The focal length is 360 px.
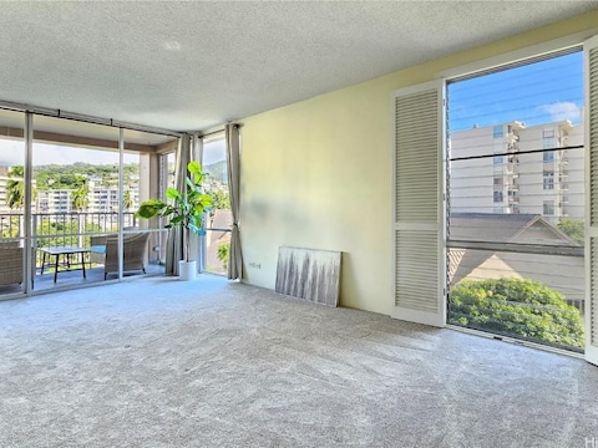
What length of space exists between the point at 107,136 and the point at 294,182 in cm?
337

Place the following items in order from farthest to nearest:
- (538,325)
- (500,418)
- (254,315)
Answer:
1. (254,315)
2. (538,325)
3. (500,418)

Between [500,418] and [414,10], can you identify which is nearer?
[500,418]

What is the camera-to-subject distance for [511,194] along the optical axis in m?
3.50

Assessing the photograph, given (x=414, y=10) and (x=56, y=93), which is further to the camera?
(x=56, y=93)

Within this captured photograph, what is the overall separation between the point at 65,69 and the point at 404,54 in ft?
11.2

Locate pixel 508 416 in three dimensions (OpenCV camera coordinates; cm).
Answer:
(120, 111, 219)

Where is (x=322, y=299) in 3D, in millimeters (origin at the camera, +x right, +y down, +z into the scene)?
(283, 966, 4694)

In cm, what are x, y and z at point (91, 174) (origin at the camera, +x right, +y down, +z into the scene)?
(-347, -82, 583)

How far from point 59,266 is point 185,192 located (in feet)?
8.01

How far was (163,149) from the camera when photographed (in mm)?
6809

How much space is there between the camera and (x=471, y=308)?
372 centimetres

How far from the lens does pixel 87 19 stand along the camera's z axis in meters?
2.68

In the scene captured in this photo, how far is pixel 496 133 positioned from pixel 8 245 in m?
6.14

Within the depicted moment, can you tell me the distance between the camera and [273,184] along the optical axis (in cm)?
551

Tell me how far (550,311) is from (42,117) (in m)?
6.63

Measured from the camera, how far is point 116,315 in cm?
402

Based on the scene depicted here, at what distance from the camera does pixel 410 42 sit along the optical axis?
11.1ft

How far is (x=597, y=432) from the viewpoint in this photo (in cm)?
206

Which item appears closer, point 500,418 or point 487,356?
point 500,418

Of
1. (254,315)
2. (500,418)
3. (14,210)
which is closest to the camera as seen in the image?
(500,418)

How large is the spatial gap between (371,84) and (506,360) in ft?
10.2

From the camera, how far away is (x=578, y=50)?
313 centimetres
